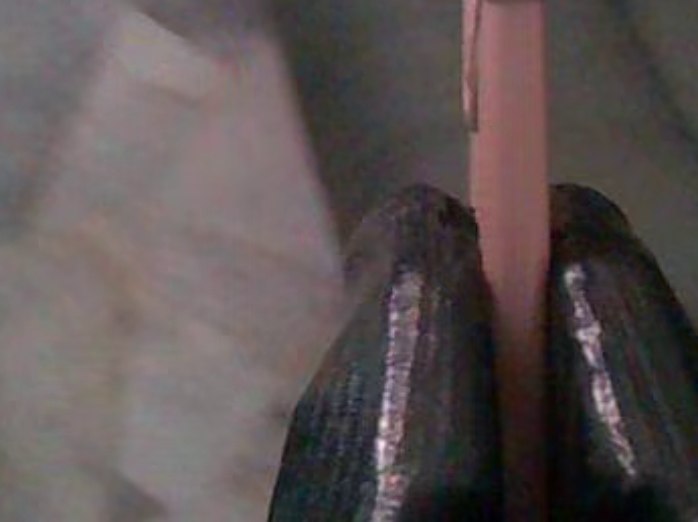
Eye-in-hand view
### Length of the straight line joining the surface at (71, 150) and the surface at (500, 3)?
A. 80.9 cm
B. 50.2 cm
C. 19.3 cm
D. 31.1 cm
A. 80.9 cm

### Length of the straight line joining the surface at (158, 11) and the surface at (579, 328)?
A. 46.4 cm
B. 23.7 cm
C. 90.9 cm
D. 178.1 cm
C. 90.9 cm

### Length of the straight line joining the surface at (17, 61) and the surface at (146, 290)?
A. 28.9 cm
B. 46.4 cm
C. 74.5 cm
A. 28.9 cm

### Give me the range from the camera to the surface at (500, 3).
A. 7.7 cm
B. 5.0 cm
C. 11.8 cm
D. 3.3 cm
A. 7.7 cm

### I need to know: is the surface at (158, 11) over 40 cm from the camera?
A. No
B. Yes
B. Yes

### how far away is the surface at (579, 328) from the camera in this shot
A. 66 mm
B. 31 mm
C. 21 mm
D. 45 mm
A. 66 mm

